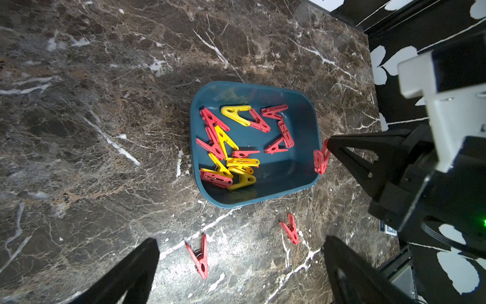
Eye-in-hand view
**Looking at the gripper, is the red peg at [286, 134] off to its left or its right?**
Right

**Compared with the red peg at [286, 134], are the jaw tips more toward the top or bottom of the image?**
Bottom

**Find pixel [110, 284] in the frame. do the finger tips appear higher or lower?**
Higher

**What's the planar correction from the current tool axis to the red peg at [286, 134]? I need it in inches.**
Right: 3.8 inches / down: 1.9 inches

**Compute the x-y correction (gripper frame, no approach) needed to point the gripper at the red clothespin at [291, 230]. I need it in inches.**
Right: 4.2 inches / down: 8.2 inches

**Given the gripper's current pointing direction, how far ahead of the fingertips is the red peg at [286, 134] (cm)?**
About 26.3 centimeters

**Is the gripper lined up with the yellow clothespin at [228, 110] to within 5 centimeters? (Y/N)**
Y

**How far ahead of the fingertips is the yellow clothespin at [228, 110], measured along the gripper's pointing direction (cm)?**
About 23.9 centimeters

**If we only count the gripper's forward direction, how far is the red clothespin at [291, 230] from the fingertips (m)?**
About 0.174 meters

